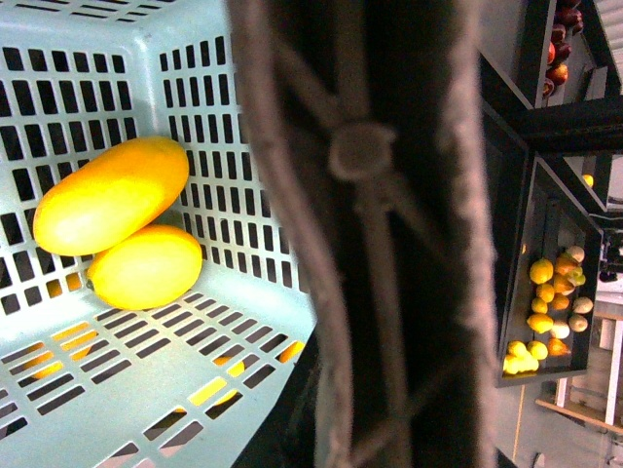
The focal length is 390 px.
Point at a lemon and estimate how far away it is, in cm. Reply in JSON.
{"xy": [147, 266], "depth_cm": 28.2}
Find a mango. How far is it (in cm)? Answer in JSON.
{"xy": [112, 195], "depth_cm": 24.7}
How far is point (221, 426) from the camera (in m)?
0.21
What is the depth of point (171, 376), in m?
0.24
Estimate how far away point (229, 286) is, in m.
0.32
